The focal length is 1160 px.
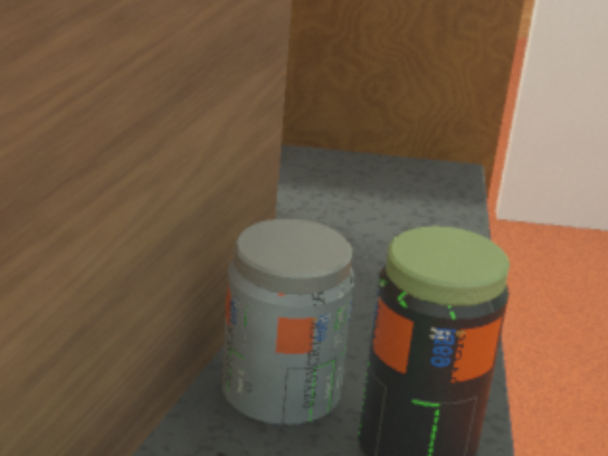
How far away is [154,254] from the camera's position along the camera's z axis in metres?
0.664

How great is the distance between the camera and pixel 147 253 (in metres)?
0.653

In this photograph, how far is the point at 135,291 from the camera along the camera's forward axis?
25.58 inches

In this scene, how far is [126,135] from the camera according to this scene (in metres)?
0.594

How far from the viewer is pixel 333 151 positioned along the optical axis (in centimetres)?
112.6

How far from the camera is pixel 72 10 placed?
1.693ft

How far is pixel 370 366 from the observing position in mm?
688

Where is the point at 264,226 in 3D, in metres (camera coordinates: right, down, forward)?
(-0.025, -0.001, 0.735)

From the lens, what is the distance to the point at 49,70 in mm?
508

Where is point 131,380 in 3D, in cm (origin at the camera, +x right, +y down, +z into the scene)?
(-10.1, 8.9, 67.3)
